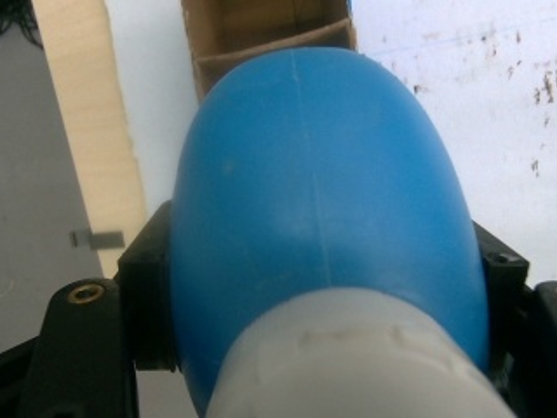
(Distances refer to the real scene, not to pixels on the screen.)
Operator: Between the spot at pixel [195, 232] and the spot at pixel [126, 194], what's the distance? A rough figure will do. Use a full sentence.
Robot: The vector from the spot at pixel [195, 232] to the spot at pixel [126, 194] has a length of 40 centimetres.
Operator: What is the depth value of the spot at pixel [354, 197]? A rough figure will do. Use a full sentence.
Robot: The spot at pixel [354, 197] sits 7 centimetres from the camera.
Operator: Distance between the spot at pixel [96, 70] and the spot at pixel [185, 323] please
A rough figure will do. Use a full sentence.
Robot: A straight line from the spot at pixel [96, 70] to the spot at pixel [185, 323] would be 43 centimetres long.
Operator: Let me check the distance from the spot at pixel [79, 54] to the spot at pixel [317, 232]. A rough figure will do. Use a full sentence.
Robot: The spot at pixel [317, 232] lies at a distance from the spot at pixel [79, 54] of about 45 centimetres.
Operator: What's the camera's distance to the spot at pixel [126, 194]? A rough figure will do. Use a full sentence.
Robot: From the lens, the spot at pixel [126, 194] is about 44 centimetres away.
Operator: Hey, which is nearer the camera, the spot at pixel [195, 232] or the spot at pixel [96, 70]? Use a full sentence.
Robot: Between the spot at pixel [195, 232] and the spot at pixel [96, 70], the one that comes first in depth is the spot at pixel [195, 232].
